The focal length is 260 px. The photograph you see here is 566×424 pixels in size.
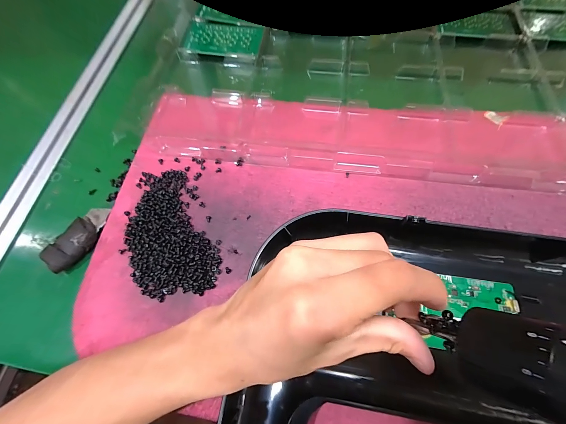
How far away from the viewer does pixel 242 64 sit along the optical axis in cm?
34.9

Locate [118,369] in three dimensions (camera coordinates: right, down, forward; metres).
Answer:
(-0.107, 0.102, 0.167)

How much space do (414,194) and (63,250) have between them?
0.357 meters

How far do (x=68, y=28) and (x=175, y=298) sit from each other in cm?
141.1

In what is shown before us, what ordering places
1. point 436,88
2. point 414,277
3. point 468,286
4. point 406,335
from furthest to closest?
point 436,88, point 468,286, point 406,335, point 414,277

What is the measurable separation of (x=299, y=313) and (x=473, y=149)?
11.82 inches

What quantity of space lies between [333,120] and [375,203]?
116 millimetres

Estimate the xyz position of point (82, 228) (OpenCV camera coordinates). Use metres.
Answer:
(-0.203, 0.017, 0.259)

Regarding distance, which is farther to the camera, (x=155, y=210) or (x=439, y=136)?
(x=439, y=136)

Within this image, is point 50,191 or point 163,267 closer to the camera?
point 163,267

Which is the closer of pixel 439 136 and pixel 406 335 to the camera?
pixel 406 335

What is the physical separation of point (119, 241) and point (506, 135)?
441 mm

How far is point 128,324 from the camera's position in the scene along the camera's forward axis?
23.2cm

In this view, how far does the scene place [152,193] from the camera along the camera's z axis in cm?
27.4

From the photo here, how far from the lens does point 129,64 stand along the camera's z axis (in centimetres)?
36.7

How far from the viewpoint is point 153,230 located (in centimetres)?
25.5

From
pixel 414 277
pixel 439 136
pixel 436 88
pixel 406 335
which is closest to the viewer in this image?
pixel 414 277

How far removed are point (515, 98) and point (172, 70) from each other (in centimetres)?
44.2

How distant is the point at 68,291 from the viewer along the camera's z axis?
0.260 metres

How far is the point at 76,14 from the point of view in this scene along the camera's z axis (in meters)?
1.048

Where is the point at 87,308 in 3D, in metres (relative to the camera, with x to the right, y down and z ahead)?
(-0.181, 0.089, 0.238)

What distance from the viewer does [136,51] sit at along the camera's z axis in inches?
14.85

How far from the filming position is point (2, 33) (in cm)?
86.1
